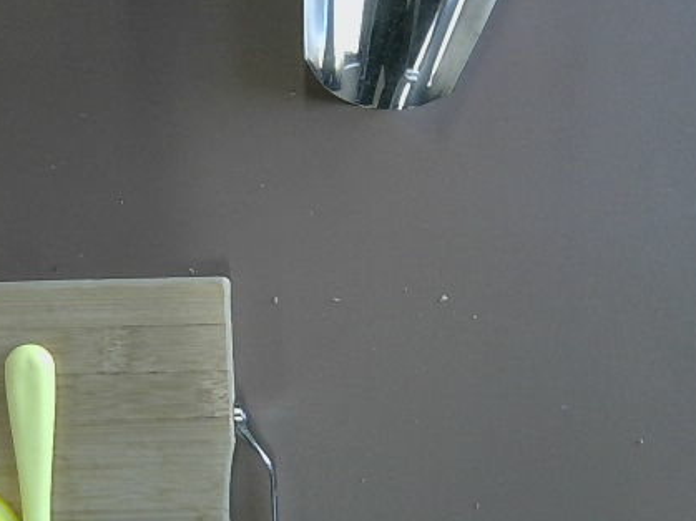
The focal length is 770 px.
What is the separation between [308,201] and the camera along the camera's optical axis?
0.36 m

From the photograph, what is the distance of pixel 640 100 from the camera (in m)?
0.37

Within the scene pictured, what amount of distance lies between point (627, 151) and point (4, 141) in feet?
0.96

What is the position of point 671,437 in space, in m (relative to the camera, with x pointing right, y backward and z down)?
(0.159, -0.389, 0.087)

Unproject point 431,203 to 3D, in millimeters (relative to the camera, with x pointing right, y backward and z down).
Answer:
(39, -368, -27)

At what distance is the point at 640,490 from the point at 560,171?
0.16 metres

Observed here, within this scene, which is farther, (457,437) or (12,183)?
(457,437)

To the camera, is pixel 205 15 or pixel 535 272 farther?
pixel 535 272

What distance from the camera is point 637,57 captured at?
36.5cm

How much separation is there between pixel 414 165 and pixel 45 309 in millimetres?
185

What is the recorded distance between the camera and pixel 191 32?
351 millimetres

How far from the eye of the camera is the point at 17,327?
0.35 meters

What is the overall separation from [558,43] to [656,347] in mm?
153

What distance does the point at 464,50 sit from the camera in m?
0.35

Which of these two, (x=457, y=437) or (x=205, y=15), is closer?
(x=205, y=15)

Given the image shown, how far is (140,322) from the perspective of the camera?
1.155ft

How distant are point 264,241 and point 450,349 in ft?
0.34

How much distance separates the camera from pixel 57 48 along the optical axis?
0.35 meters

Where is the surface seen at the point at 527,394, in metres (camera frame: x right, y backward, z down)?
(0.087, -0.382, 0.065)

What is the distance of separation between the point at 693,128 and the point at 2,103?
12.76 inches

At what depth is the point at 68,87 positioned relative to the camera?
1.150 ft
